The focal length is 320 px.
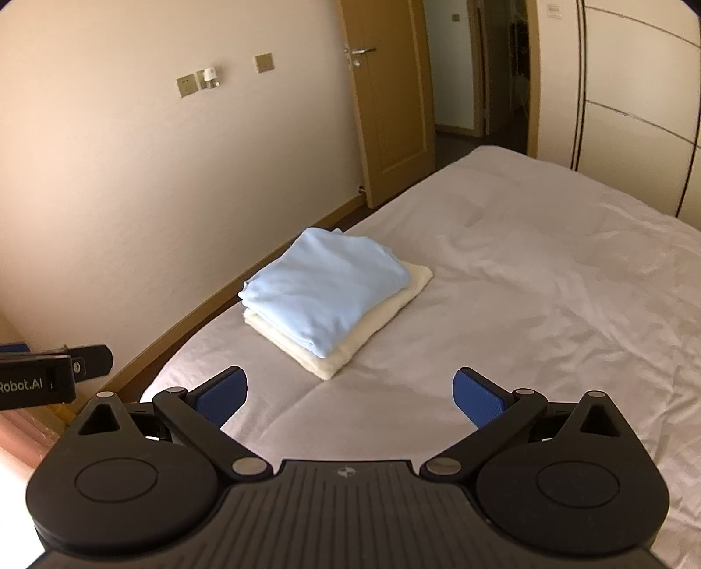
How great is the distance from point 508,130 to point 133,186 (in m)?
3.744

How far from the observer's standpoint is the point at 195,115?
1.121m

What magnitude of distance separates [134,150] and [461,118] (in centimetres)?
312.0

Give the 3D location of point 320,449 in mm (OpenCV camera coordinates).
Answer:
(-38, 225, 452)

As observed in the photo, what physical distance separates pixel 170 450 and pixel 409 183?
8.001ft

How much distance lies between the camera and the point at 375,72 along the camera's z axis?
157.8 cm

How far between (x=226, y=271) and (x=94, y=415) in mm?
1627

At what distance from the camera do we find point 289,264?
62.1cm

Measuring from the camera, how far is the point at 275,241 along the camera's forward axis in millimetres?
1755

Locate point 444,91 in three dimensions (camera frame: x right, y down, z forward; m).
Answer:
(1.028, -2.160, 2.816)

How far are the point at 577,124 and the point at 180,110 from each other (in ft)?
7.116

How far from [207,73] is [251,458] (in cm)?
147.2

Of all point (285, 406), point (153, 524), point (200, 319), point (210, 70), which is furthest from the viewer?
point (200, 319)

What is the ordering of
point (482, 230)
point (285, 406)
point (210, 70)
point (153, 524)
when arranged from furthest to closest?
point (210, 70) → point (482, 230) → point (285, 406) → point (153, 524)

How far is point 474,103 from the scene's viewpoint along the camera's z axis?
2.735m

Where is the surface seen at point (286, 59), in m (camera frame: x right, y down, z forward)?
(-0.288, -1.170, 1.271)

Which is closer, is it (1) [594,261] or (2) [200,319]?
(1) [594,261]

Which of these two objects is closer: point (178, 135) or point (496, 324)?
point (496, 324)

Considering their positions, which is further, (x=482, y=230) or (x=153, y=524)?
(x=482, y=230)

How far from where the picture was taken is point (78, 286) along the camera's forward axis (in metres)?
1.021

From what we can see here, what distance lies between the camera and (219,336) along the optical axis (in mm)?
614

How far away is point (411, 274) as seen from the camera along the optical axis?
2.184ft

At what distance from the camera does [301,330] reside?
0.512 m
